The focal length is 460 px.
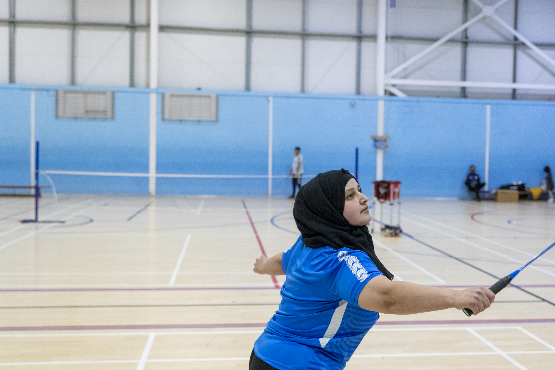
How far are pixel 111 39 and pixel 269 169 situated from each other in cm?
743

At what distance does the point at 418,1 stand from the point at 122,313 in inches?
672

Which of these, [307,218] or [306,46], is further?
[306,46]

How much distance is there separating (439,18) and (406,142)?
16.5 ft

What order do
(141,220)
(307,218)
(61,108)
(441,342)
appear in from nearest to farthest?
(307,218)
(441,342)
(141,220)
(61,108)

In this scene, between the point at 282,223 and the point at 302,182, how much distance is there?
21.0 ft

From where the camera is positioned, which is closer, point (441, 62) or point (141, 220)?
point (141, 220)

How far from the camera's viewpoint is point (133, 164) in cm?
1662

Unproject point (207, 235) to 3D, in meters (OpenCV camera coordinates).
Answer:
(-1.42, 1.01, 9.20)

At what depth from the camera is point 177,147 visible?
1683 cm

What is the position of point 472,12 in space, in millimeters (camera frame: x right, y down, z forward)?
(7649, -6760, 17875)

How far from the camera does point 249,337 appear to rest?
158 inches

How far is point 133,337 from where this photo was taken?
3943mm

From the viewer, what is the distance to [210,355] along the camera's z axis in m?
3.65

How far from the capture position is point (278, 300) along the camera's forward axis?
16.6 ft

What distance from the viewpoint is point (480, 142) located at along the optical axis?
1791 centimetres

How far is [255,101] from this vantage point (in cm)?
1695

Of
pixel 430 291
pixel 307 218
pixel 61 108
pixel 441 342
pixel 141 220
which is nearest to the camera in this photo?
pixel 430 291

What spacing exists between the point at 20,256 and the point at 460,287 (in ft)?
20.8

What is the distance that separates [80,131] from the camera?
1639cm

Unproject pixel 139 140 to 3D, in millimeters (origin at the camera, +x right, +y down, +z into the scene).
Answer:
(-5030, -1642, 16656)

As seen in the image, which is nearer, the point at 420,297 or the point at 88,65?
the point at 420,297

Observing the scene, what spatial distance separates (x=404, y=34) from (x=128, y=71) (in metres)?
10.5
